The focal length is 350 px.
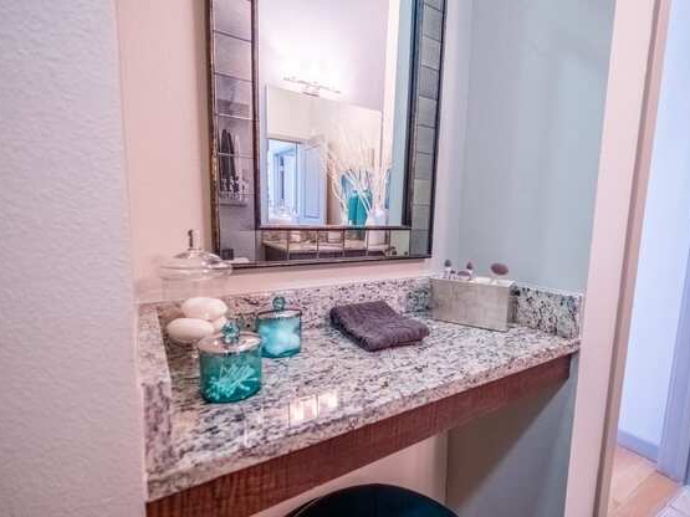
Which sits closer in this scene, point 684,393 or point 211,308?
point 211,308

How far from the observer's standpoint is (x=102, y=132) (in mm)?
321

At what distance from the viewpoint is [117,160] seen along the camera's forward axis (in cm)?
33

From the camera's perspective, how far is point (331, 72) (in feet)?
2.87

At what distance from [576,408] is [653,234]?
1373 millimetres

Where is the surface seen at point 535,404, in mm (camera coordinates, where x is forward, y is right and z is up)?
(897, 501, -383)

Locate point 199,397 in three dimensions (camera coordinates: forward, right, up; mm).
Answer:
(543, -215, -207)

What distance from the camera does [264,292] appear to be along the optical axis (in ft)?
2.66

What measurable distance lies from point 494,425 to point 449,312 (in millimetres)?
376

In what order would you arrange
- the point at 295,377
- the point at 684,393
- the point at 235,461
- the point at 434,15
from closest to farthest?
the point at 235,461 < the point at 295,377 < the point at 434,15 < the point at 684,393

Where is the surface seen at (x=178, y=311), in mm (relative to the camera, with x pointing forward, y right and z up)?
(717, -324, -104)

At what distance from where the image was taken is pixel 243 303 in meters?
0.78

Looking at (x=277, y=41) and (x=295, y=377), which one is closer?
(x=295, y=377)

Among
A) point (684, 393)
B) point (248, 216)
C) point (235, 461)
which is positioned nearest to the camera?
point (235, 461)

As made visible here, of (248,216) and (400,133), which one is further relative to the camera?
(400,133)

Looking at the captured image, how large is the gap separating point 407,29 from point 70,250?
993 millimetres

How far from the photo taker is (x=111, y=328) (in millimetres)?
338

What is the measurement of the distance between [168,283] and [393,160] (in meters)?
0.65

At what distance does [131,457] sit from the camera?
0.35m

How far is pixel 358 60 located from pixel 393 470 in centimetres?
117

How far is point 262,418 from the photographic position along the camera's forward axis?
488 millimetres

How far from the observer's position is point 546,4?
2.81 feet

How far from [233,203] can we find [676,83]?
2085 millimetres
